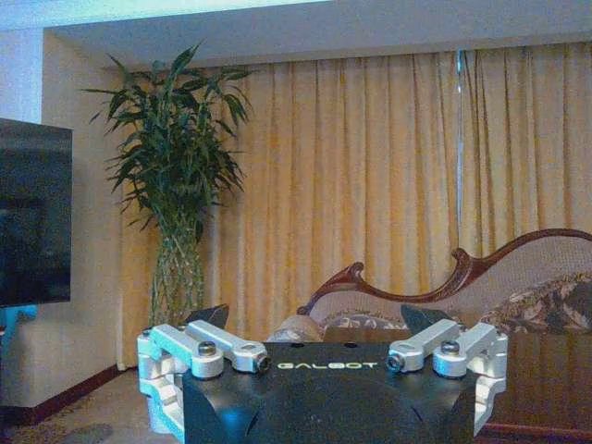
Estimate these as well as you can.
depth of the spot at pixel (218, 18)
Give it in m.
Along the camera's viewing axis, the spot at pixel (218, 18) is 2.05 metres out.
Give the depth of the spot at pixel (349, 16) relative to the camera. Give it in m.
The spot at pixel (349, 16) has a depth from the camera of 2.03 metres.
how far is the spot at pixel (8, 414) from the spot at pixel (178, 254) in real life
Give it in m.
The spot at pixel (8, 414) lies at a distance from the spot at pixel (178, 254) of about 1.33 metres.
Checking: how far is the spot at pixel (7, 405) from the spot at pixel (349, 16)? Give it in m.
The 3D distance between the spot at pixel (7, 405) and the spot at pixel (349, 16) comes to 2.95 metres.
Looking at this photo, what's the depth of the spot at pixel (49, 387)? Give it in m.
Looking through the camera, the spot at pixel (49, 387) is about 2.15 metres away.
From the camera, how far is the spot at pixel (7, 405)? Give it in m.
From the lens, the spot at pixel (7, 405) is about 2.05 metres away.
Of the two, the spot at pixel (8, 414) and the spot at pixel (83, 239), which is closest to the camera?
In this photo, of the spot at pixel (8, 414) and the spot at pixel (83, 239), the one closer to the camera is the spot at pixel (8, 414).
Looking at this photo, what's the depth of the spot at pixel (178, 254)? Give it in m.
The z-distance from the camera to the spot at pixel (178, 254) is 2.08 metres.
